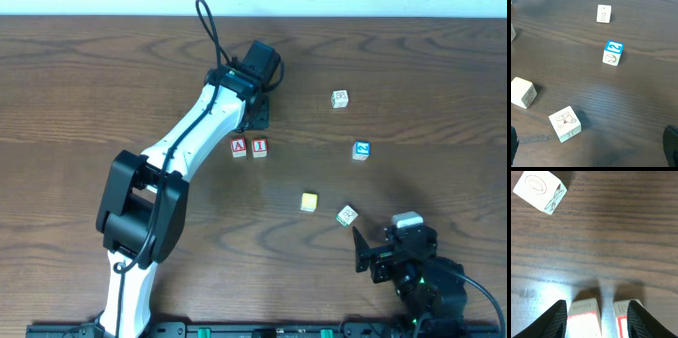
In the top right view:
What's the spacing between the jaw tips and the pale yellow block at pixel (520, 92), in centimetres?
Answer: Around 14.2 centimetres, I'd say.
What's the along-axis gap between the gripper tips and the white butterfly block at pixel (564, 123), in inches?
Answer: Approx. 2.9 inches.
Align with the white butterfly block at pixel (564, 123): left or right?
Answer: From what I can see, left.
